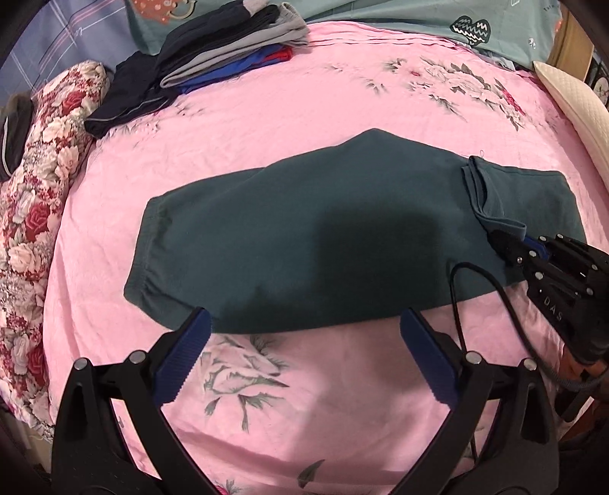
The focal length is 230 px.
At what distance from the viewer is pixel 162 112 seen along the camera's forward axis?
311mm

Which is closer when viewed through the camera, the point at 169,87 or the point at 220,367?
the point at 220,367

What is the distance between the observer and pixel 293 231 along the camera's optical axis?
0.188m

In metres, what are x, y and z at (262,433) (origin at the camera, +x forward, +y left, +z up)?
(0.127, 0.030, -0.140)

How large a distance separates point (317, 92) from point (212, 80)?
19.6 cm

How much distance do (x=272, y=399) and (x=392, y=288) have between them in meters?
0.121

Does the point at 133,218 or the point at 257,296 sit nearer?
the point at 257,296

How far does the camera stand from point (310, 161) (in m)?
0.212

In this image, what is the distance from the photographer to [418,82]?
0.277 m

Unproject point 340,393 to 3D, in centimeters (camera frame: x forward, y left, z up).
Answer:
(13.8, -2.6, -10.6)

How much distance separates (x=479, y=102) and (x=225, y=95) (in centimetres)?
42.1

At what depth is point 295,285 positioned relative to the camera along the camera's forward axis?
0.565ft

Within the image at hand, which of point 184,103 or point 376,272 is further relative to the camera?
point 184,103

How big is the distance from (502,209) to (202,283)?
289 millimetres

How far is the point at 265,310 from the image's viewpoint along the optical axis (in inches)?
6.60

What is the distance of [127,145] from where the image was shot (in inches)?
11.46

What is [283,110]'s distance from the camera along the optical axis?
10.49 inches
